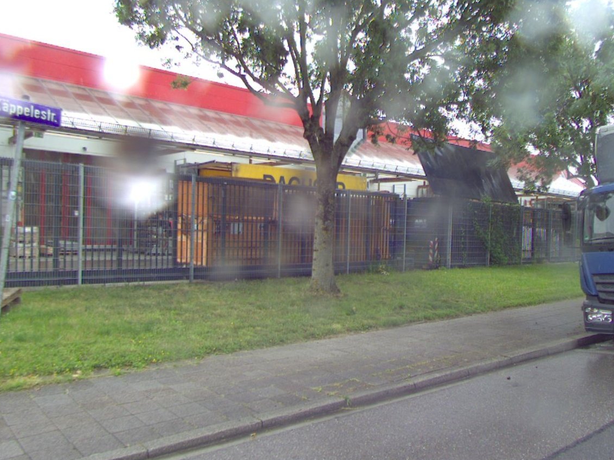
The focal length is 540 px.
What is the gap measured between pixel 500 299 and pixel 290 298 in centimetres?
490

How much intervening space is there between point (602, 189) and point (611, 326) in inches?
77.0

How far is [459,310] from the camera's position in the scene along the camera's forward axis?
10.6 metres

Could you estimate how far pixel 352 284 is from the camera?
13.1 m

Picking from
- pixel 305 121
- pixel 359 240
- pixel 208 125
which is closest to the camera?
pixel 305 121

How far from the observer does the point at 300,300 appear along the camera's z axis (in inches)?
407

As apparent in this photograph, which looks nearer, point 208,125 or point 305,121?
point 305,121

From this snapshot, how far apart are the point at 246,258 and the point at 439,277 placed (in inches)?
215

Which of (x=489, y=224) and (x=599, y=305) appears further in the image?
(x=489, y=224)

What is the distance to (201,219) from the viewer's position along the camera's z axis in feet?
45.5

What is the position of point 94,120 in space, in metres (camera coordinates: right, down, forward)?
(-8.14, -4.01, 20.49)

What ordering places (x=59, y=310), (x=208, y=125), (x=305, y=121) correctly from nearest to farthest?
1. (x=59, y=310)
2. (x=305, y=121)
3. (x=208, y=125)

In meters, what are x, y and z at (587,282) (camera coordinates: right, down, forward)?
(4.17, 0.75, 8.09)

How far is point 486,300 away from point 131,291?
7.49 meters

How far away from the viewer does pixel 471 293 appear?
12763mm

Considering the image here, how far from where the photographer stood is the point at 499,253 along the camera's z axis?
20789 mm

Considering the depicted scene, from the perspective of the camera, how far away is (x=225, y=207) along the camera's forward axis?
13.9 meters

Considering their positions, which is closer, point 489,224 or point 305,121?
point 305,121

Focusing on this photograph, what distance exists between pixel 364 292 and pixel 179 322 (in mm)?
5189

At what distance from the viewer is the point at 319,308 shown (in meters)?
9.52

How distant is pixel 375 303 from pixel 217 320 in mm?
3512

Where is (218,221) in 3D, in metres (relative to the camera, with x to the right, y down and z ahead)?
(-2.30, -0.22, 13.89)

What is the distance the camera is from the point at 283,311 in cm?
924
